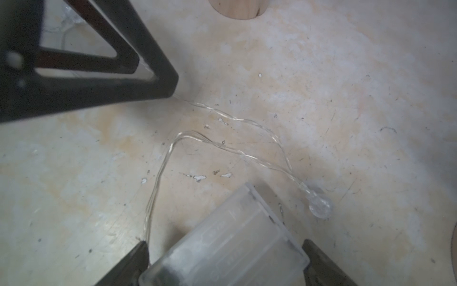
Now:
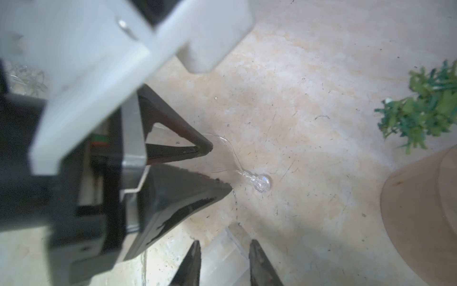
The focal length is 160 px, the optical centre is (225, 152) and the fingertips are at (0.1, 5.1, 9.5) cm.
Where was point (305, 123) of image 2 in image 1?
[368, 133]
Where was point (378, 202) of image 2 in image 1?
[449, 247]
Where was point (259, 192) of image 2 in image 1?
[313, 213]
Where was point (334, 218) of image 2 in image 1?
[400, 260]
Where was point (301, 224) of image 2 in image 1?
[363, 263]
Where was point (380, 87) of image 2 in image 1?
[451, 106]
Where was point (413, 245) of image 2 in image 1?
out of view
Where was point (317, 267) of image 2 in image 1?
out of view
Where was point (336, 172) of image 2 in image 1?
[403, 202]
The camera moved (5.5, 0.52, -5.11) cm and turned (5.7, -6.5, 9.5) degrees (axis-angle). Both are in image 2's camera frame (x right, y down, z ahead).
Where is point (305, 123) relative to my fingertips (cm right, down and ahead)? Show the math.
Match in image 1: (368, 133)
Lens distortion: small
Corrected for the turn = (368, 133) rotated by (-5.7, 6.5, -9.5) degrees = (397, 120)
Disparity in x = 397 − 305 = 92 px
Pixels from centre = 397 − 225 = 172 px
Depth = (focal length × move right − pixels from centre × move ahead) / disparity = (160 × 5.5 − 172 × (-5.11)) / 92 = (880 − (-878.92)) / 92 = 1758.92 / 92 = 19.1 cm
Right of the camera ≈ 9.5 cm
Down from the camera ≈ -3.2 cm
Offset = (right, down, depth) − fingertips = (9.5, -3.2, 19.1) − (0.1, 5.1, 9.5) = (9.4, -8.3, 9.6) cm
If I closed now, would that point be between the fingertips? no
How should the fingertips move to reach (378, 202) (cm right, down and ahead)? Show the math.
Match in image 1: (449, 247)
Lens distortion: small
Corrected for the turn = (449, 247) rotated by (-5.7, 6.5, -9.5) degrees = (551, 241)
Disparity in x = 551 − 378 = 173 px
Pixels from centre = 551 − 225 = 326 px
Depth = (focal length × move right − pixels from centre × move ahead) / disparity = (160 × 5.5 − 326 × (-5.11)) / 173 = (880 − (-1665.86)) / 173 = 2545.86 / 173 = 14.7 cm
Right of the camera ≈ 14.1 cm
Down from the camera ≈ 4.3 cm
Offset = (right, down, depth) − fingertips = (14.1, 4.3, 14.7) − (0.1, 5.1, 9.5) = (14.0, -0.8, 5.2) cm
If I closed now, would that point be between the fingertips? no
